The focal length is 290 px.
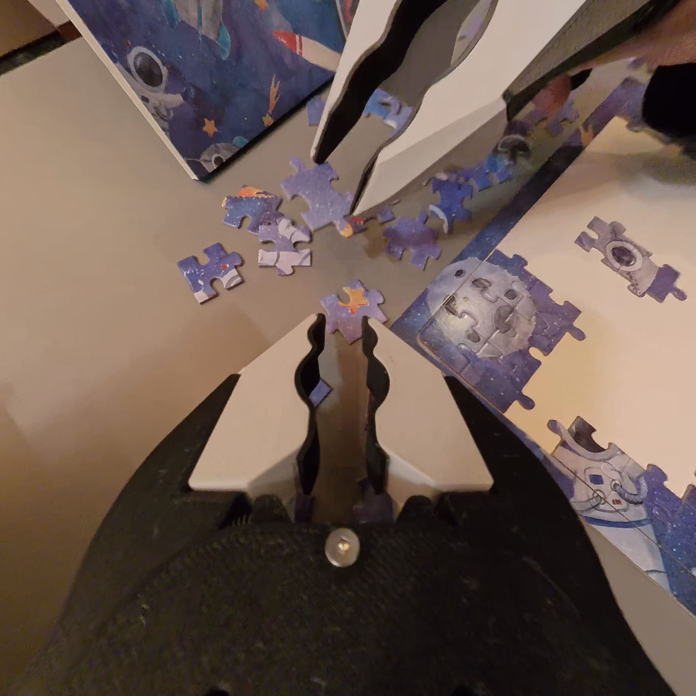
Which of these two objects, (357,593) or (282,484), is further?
(282,484)

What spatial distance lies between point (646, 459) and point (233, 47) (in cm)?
32.4

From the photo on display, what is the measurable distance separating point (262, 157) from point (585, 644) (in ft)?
0.818

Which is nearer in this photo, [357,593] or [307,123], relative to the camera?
[357,593]

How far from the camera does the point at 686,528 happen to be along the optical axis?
146 millimetres

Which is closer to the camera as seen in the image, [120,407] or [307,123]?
[120,407]

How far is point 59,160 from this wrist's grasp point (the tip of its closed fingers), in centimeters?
21.9

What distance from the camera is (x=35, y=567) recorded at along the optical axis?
13.0cm

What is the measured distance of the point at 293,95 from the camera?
202mm

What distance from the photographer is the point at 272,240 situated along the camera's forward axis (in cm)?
17.8

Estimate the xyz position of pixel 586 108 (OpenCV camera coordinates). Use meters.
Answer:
(0.182, -0.183, 0.222)

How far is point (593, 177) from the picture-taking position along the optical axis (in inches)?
8.07

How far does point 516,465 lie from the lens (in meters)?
0.068

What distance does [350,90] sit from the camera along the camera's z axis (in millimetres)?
118

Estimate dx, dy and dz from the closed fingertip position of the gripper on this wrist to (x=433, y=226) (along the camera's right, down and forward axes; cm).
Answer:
(5.6, -6.4, 3.6)

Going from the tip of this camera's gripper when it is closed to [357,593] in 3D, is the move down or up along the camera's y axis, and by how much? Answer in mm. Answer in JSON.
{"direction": "down", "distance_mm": 52}

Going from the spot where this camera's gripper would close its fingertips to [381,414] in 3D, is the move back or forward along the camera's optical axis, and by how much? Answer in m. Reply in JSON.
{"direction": "back", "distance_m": 0.072}

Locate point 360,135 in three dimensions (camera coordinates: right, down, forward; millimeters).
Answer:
(9, -151, 207)

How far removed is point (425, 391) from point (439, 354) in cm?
8.3

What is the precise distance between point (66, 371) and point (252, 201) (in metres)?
0.142

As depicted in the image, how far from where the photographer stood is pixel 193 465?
6.7 centimetres

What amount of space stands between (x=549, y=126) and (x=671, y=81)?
0.065 meters

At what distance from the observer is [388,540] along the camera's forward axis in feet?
0.168

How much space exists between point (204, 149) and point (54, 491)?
201 mm

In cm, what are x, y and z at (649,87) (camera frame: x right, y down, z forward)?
(21.2, -18.3, 20.5)

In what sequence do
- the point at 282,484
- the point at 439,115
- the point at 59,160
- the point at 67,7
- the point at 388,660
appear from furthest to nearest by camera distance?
the point at 59,160 → the point at 67,7 → the point at 439,115 → the point at 282,484 → the point at 388,660

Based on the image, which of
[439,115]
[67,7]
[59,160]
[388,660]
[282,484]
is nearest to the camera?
[388,660]
